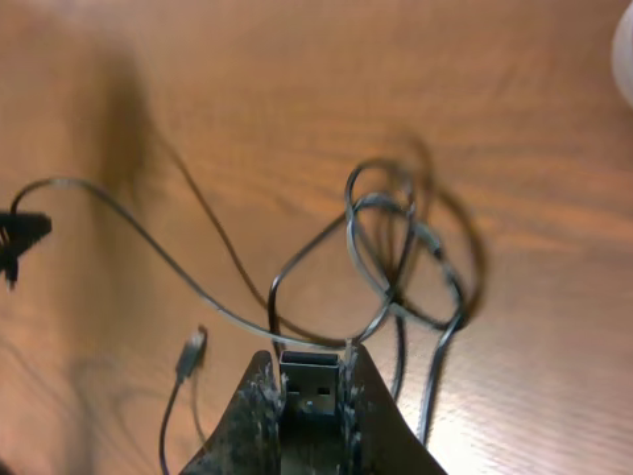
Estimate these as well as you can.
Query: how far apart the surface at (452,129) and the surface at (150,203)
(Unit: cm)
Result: 29.6 cm
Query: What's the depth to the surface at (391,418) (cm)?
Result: 6.8 cm
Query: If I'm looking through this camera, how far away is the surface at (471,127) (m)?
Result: 0.263 m
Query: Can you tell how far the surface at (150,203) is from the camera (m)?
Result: 0.422 m
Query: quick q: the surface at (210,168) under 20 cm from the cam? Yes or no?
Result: no
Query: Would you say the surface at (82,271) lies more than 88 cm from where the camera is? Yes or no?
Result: no
